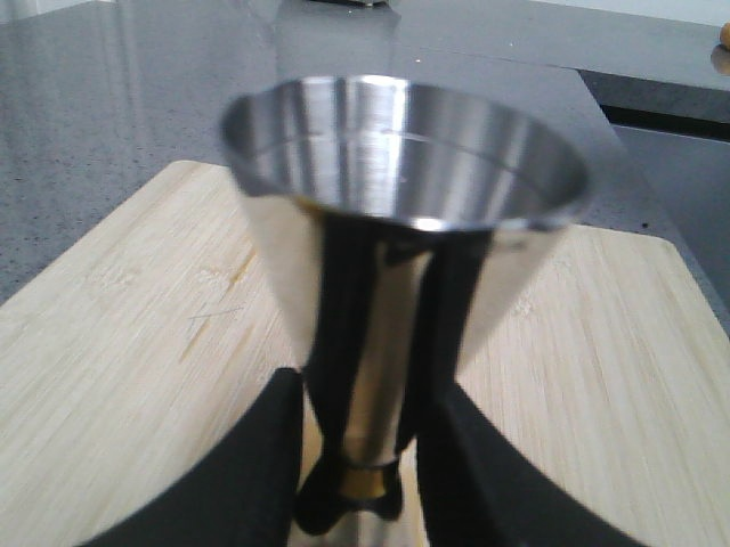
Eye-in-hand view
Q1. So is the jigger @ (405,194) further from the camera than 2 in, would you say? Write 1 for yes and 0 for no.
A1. 1

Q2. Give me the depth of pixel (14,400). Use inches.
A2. 6.7 in

